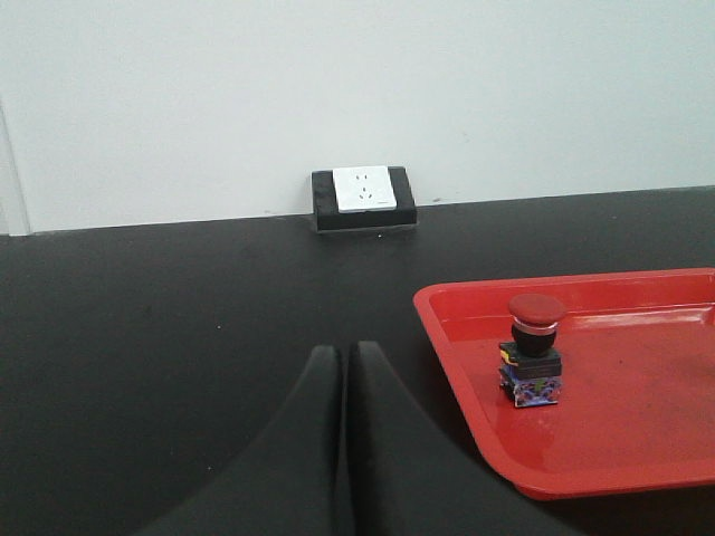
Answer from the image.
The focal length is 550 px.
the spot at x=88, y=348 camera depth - 51.0 centimeters
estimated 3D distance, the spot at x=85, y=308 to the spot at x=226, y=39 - 41.3 centimeters
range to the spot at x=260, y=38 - 78.0 centimeters
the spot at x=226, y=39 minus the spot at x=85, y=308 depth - 18.4 centimeters
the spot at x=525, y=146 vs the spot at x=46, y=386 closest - The spot at x=46, y=386
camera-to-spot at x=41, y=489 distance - 35.0 centimeters
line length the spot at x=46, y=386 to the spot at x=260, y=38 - 53.3 centimeters
